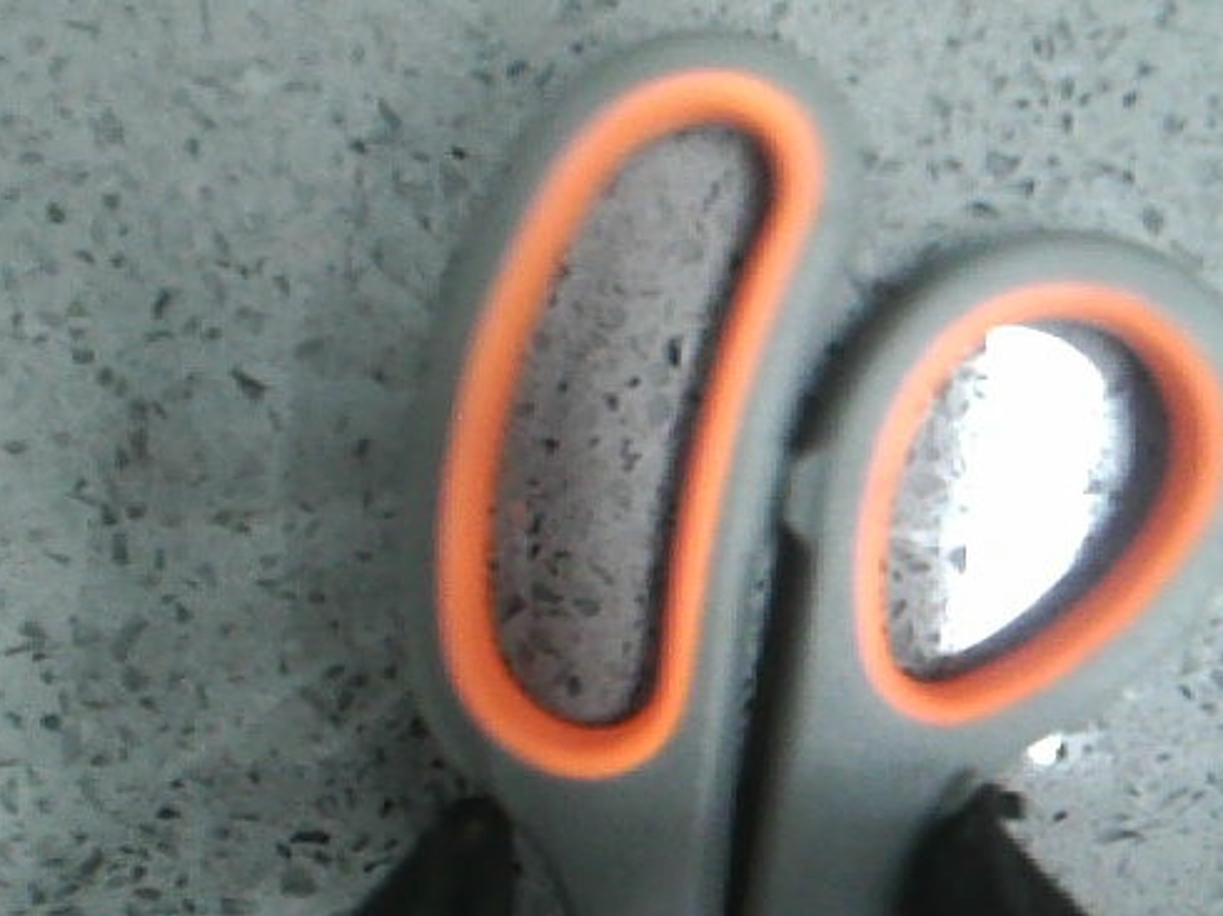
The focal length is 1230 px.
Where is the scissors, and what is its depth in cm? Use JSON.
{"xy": [732, 862], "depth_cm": 12.2}
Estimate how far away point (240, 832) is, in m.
0.125
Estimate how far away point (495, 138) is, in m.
0.120
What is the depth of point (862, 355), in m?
0.117
